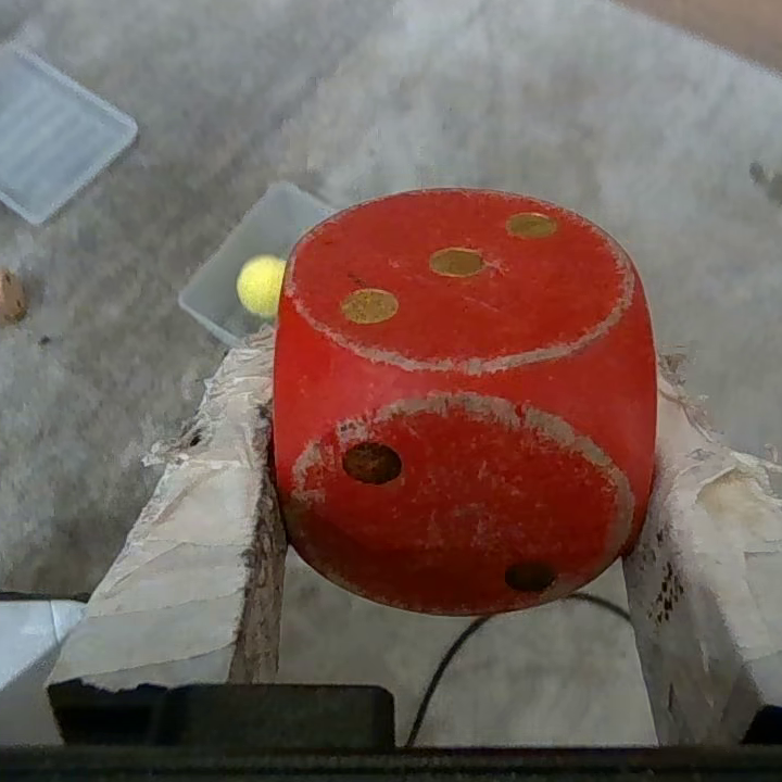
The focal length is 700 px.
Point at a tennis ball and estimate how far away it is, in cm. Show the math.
Position in the image: (260, 275)
Edge pixels: (253, 313), (265, 254)
Size in the image = √((265 − 253)² + (313 − 254)²) = 60 px
Physical size ≈ 6.5 cm
Distance from the camera = focal length × physical size ÷ size in the image = 700 × 6.5 ÷ 60 = 75.8 cm
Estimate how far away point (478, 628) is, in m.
0.663
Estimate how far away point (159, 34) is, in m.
0.981
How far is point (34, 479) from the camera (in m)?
0.750
